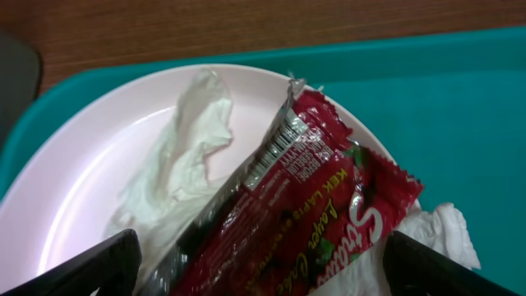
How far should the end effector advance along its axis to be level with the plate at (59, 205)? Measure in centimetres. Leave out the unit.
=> 3.3
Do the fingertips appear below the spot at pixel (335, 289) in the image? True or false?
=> false
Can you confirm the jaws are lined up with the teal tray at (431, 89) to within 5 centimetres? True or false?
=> false
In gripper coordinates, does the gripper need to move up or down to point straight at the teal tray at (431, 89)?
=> up
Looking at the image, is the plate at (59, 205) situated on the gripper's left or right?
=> left
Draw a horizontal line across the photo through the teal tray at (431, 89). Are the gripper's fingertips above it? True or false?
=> false
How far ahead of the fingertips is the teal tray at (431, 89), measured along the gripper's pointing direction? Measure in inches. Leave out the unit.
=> 2.6
